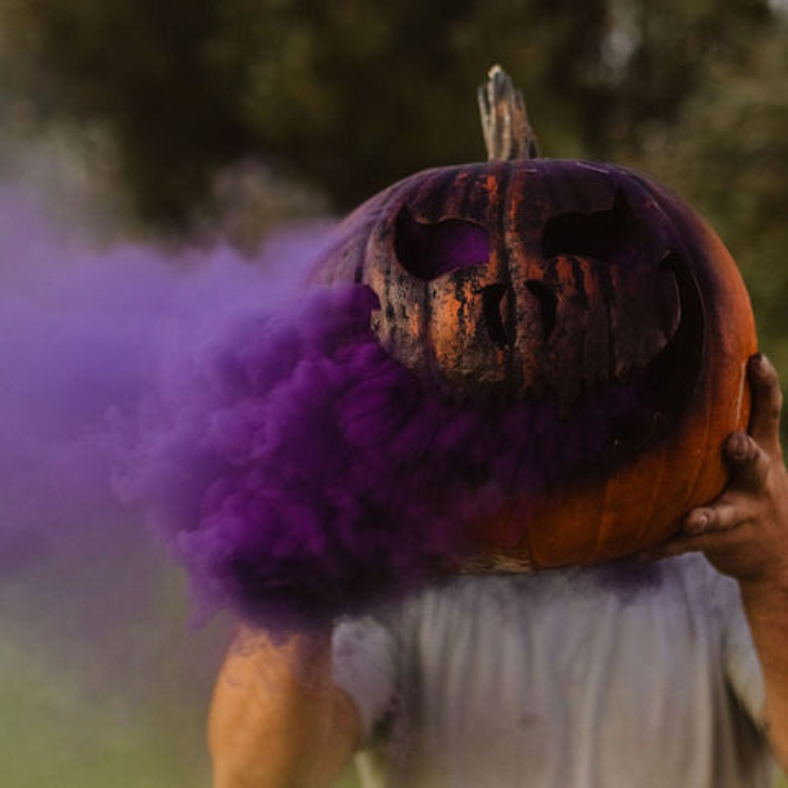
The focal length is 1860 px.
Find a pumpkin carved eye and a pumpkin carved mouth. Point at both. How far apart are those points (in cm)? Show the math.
Pumpkin carved eye: pixel (591, 232), depth ≈ 148.4 cm
Pumpkin carved mouth: pixel (552, 311), depth ≈ 141.4 cm
Difference in the image plane ≈ 7.6 cm
Depth difference = 148.4 - 141.4 = 7.0 cm
Straight-line distance = √(difference in the image plane² + depth difference²) = √(7.6² + 7.0²) = 10.3 cm
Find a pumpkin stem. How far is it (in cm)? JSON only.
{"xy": [504, 119], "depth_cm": 169.4}
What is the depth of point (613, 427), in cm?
142.2
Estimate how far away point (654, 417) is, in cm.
144.1
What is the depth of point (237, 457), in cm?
133.1
